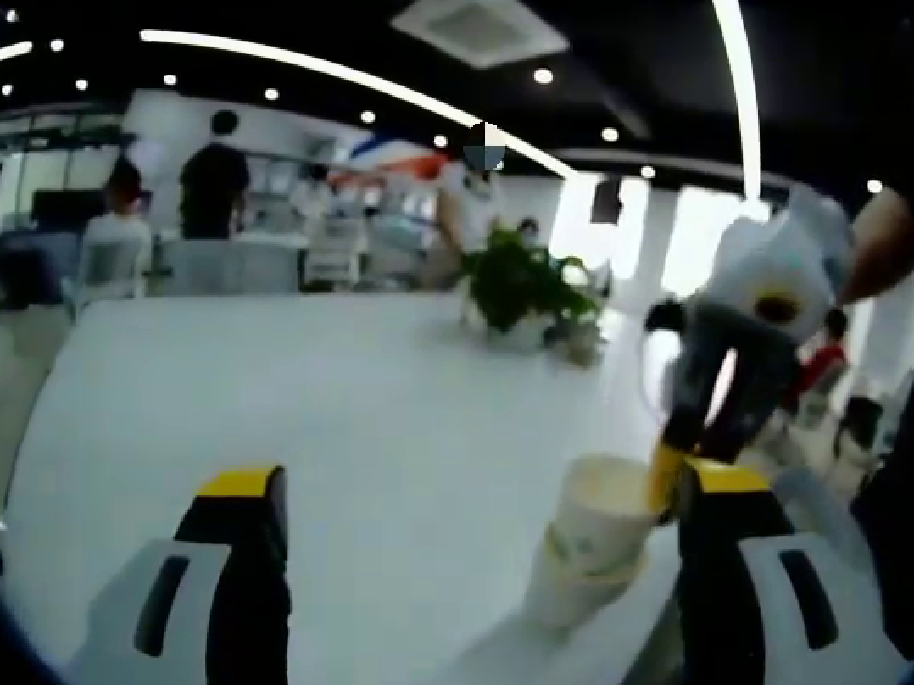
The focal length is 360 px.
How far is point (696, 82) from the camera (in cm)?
224.2
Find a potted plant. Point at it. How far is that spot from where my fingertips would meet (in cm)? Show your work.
Where the fingertips would meet: at (466, 454), depth ≈ 12.4 cm
Potted plant: at (524, 297), depth ≈ 87.5 cm
Forward = object depth - fingertip depth = 87.5 - 12.4 = 75.1 cm
Right of the fingertips ≈ 12.7 cm
Down from the fingertips ≈ -9.4 cm
Total distance = √(forward² + right² + down²) = √(75.1² + 12.7² + (-9.4)²) = 76.7 cm
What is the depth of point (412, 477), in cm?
37.6
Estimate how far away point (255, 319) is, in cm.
76.9
